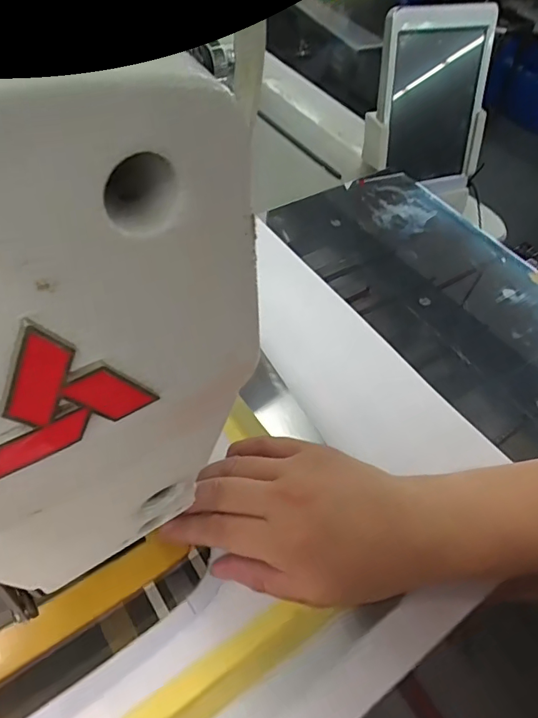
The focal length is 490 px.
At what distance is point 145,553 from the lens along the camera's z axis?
27.2 centimetres

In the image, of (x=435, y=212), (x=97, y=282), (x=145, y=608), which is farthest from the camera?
(x=435, y=212)

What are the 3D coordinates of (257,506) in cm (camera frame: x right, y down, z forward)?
(-0.6, 7.4, 24.9)

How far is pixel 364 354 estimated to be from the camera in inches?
14.57

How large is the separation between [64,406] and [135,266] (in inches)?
1.29

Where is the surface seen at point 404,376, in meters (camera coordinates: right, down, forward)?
(0.100, 0.013, 0.365)

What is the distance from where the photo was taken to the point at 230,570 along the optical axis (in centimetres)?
26.0

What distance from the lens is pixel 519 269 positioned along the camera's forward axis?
442 mm

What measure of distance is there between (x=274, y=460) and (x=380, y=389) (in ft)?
0.412

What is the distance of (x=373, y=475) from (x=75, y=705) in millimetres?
179

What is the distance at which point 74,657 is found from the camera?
0.799ft

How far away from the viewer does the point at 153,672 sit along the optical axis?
0.782ft

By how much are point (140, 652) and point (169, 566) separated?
0.042 metres

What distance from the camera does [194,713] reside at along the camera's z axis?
9.11 inches

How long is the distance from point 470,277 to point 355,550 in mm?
292

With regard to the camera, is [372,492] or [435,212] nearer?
[372,492]

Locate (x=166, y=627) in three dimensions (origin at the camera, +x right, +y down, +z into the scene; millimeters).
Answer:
(-52, 137, 253)

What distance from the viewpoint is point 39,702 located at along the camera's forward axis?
0.231m

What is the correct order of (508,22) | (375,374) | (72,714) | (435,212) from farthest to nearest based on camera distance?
(508,22), (435,212), (375,374), (72,714)

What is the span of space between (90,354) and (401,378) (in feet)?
0.980

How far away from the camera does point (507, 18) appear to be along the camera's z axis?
179.5 cm

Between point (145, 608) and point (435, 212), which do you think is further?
point (435, 212)

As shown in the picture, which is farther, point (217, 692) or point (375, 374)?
point (375, 374)
